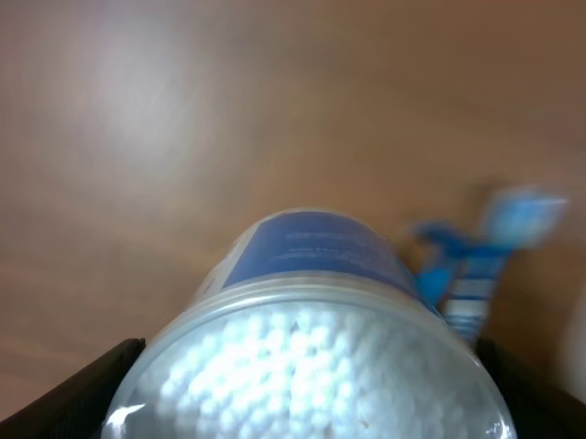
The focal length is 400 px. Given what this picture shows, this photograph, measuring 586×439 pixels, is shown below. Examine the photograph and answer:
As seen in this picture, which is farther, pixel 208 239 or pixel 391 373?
pixel 208 239

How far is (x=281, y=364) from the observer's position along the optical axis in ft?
0.247

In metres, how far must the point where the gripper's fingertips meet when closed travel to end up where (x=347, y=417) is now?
0.021

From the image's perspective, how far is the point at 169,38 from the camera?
223 mm

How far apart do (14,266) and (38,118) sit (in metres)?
0.087

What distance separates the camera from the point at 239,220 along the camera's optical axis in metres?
0.233

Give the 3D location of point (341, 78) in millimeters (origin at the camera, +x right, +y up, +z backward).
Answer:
(28, 80, -225)

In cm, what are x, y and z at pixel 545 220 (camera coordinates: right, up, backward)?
(15.3, 0.0, -23.2)

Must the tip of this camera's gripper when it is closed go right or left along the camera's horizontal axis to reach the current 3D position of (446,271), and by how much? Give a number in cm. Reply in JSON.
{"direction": "right", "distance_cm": 8.6}

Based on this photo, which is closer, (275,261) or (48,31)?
(275,261)

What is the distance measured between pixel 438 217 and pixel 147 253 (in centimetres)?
17.3

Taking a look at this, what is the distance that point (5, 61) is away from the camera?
0.225 m

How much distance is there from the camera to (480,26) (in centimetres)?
22.1

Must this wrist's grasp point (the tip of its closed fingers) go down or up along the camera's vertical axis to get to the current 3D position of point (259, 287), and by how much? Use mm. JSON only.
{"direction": "up", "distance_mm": 21}

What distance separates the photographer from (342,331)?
0.073m

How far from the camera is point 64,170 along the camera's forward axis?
0.758 ft

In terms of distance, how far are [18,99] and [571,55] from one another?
0.318 meters

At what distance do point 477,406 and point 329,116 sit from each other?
0.597ft

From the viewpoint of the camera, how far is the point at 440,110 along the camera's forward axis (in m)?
0.226

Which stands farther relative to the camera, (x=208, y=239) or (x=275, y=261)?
(x=208, y=239)

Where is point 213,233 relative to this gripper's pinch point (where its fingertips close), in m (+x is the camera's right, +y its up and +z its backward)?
(-0.050, 0.026, -0.139)

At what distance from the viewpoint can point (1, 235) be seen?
0.235m

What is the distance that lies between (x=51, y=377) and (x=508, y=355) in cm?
25.9

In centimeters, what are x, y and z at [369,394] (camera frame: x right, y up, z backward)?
(1.5, -3.4, -7.5)

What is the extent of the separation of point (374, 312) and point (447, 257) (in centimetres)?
17.6
